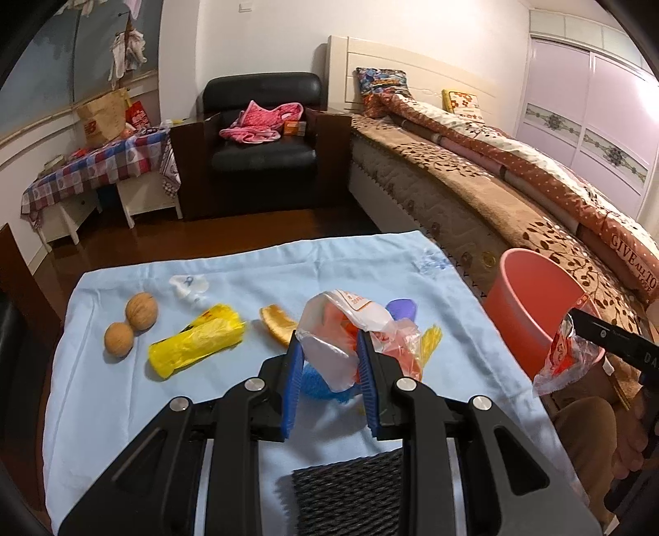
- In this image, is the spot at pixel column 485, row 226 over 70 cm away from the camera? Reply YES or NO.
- NO
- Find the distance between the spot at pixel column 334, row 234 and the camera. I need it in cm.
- 122.2 cm
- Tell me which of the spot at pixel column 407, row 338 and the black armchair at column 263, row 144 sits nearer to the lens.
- The spot at pixel column 407, row 338
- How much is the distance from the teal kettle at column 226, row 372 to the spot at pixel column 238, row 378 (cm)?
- Not in view
